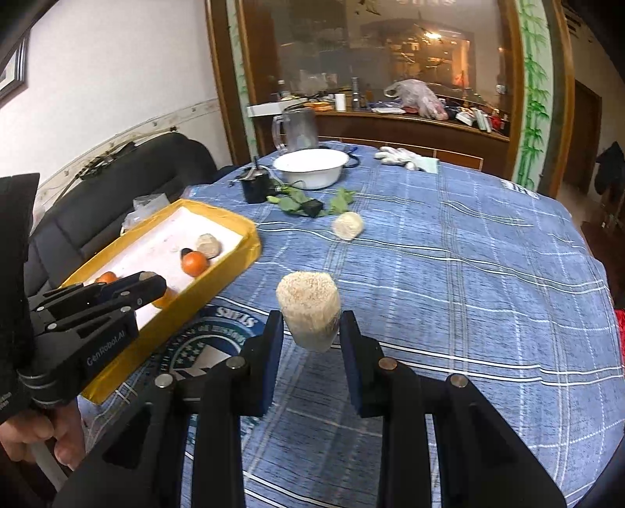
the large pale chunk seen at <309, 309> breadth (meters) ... 0.028
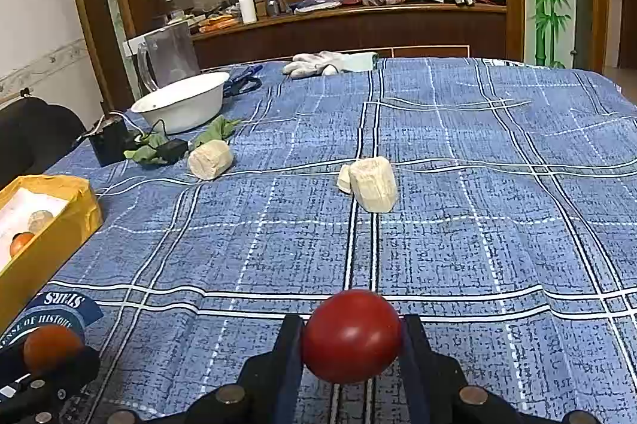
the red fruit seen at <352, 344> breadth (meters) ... 0.030
